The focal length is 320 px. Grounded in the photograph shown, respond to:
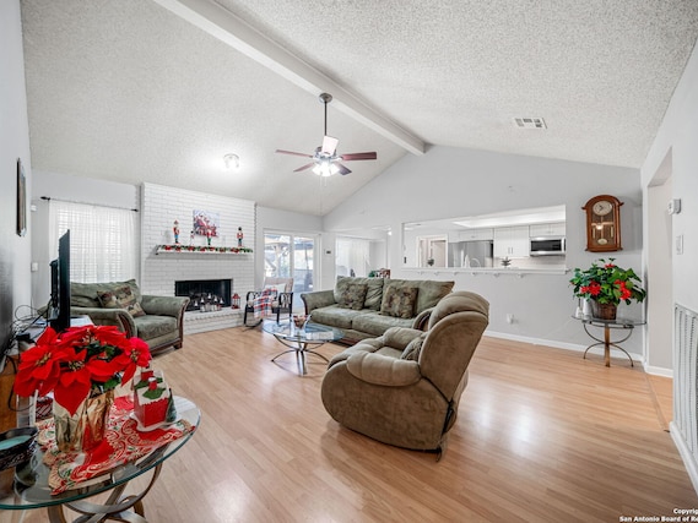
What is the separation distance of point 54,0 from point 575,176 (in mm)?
5741

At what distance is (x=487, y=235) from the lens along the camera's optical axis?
24.1ft

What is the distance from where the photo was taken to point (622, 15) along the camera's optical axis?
5.57 feet

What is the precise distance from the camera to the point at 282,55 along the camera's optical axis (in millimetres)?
2932

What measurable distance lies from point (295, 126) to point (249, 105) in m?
0.76

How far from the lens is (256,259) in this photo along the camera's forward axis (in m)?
6.38

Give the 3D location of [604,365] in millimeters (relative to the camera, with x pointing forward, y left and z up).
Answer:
(3816, -2918, -1199)

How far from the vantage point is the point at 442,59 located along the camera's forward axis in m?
2.43

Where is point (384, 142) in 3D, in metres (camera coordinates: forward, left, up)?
(5.55, -0.60, 2.07)

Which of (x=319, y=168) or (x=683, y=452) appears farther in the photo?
(x=319, y=168)

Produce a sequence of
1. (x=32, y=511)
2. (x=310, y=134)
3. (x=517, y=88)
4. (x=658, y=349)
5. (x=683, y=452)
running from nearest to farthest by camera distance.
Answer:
(x=32, y=511)
(x=683, y=452)
(x=517, y=88)
(x=658, y=349)
(x=310, y=134)

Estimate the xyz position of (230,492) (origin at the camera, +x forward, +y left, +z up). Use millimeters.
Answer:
(1639, 631, -1221)

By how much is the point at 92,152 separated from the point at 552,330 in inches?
261

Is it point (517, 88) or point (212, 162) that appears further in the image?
point (212, 162)

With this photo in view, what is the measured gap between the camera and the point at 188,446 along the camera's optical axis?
1983mm

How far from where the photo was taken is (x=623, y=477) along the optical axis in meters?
1.88

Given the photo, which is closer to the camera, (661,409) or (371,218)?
(661,409)

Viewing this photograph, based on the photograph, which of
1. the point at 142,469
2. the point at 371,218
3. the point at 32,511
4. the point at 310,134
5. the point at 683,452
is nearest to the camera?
the point at 142,469

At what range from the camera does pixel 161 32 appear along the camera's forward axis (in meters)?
2.77

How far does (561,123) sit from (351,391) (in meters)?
3.13

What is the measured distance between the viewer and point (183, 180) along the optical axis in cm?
497

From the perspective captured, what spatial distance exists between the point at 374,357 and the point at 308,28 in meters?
2.52

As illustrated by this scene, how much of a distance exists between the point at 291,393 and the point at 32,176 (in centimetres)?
429
